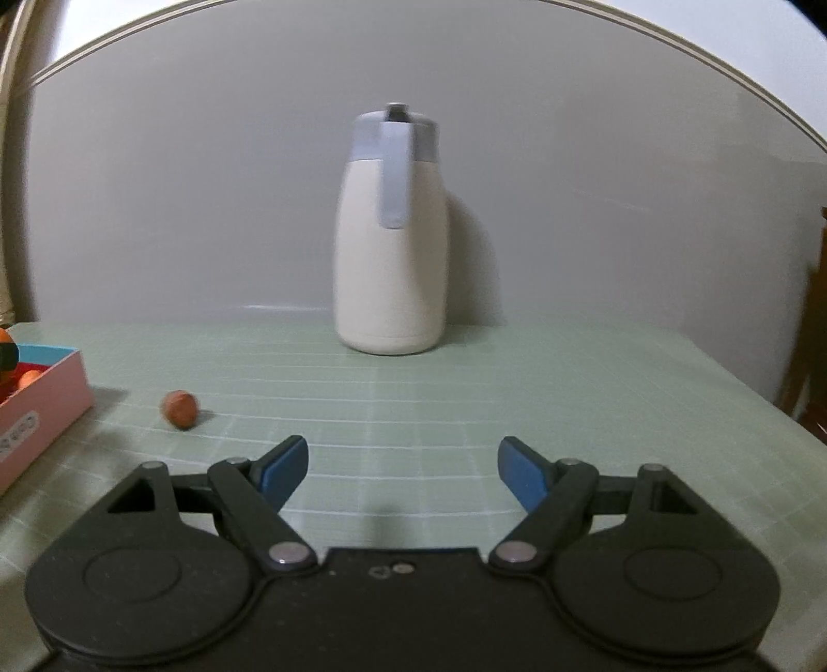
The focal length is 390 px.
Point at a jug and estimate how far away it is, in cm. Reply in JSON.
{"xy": [392, 218], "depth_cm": 32.1}
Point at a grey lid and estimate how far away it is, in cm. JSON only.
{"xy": [368, 124], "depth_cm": 34.6}
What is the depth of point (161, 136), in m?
0.440
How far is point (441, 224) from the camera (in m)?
0.395
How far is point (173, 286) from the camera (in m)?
0.523
